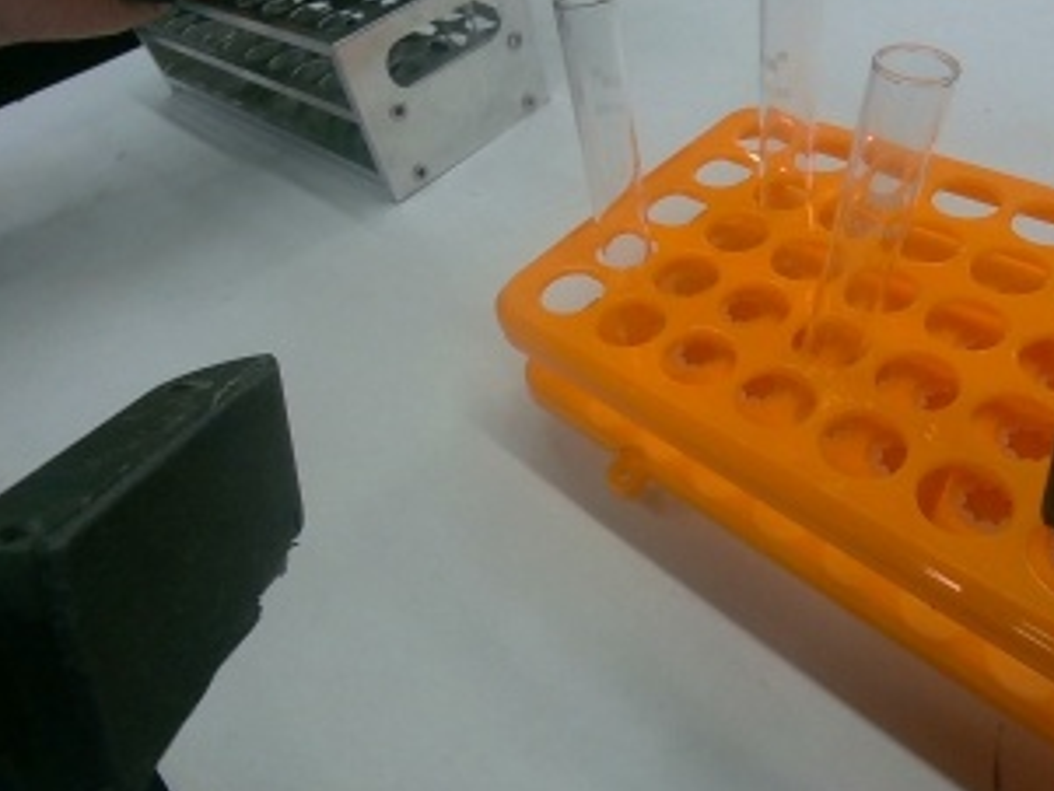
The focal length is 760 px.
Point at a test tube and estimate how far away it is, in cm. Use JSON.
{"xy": [912, 71], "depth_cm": 13.0}
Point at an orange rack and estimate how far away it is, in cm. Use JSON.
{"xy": [859, 453], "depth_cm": 16.4}
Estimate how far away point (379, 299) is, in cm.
30.0
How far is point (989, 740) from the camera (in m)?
0.16
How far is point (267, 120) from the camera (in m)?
0.40
